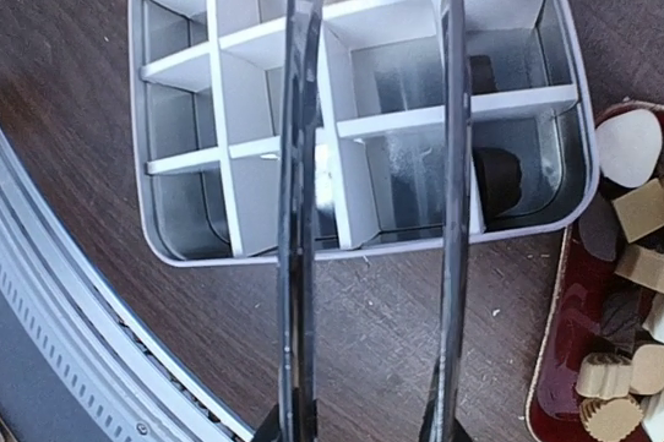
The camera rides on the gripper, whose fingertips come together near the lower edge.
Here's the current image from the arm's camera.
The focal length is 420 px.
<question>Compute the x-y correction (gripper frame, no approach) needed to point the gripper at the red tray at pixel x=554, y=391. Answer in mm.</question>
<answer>Right: 98 millimeters / down: 71 millimeters</answer>
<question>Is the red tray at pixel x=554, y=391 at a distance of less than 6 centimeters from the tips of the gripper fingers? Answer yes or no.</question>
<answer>No</answer>
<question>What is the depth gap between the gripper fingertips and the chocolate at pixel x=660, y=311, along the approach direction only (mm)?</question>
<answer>Roughly 53 millimeters</answer>
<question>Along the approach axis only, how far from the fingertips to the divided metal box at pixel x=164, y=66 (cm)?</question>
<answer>Roughly 11.2 centimeters</answer>
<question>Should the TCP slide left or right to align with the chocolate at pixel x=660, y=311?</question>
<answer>Right</answer>
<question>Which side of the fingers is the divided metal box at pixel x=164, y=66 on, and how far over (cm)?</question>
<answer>Left: 8.6 centimeters</answer>
